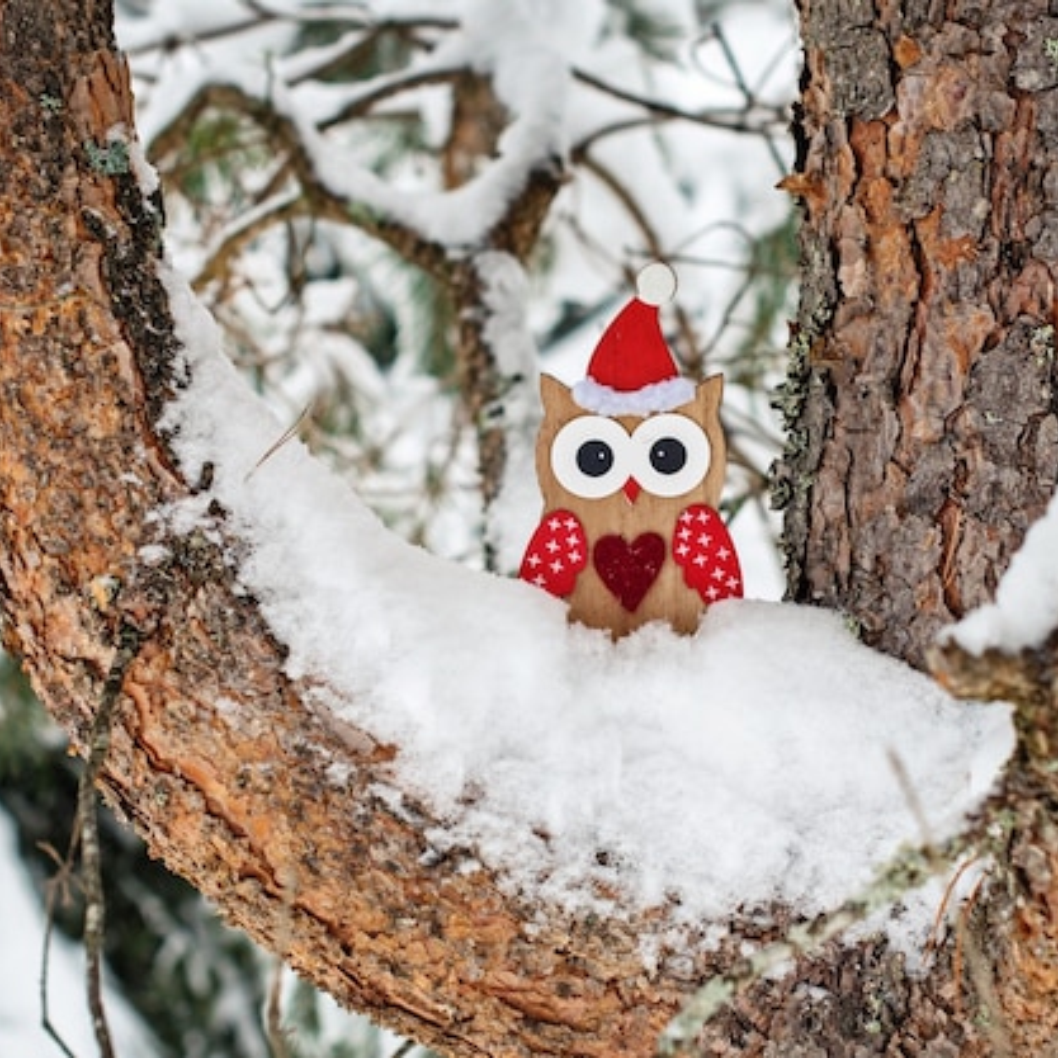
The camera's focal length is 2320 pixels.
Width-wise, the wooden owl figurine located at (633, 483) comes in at 6.2 cm.
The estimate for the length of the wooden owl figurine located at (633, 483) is 12.0 cm.
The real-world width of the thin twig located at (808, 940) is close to 0.7 cm.
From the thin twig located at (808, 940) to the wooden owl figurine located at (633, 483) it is 22.1 cm.
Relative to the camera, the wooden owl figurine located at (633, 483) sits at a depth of 77.6 cm.
